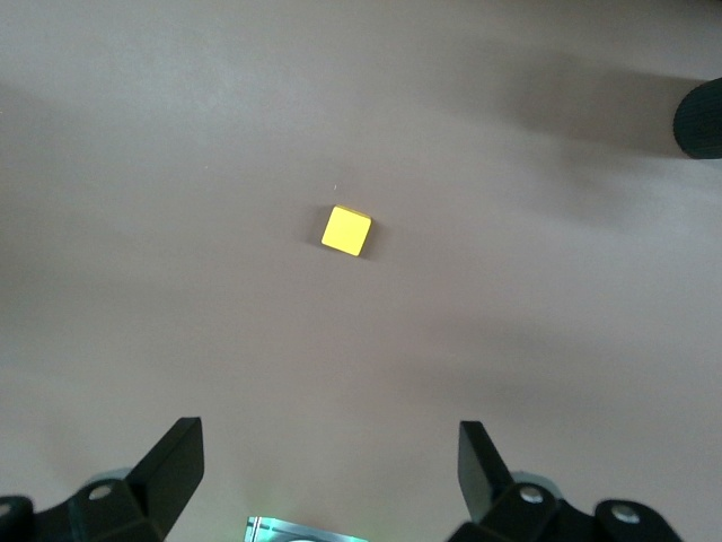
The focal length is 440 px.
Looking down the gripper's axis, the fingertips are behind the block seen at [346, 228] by 389 mm.
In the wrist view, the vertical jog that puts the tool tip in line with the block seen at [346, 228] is 70 mm up.
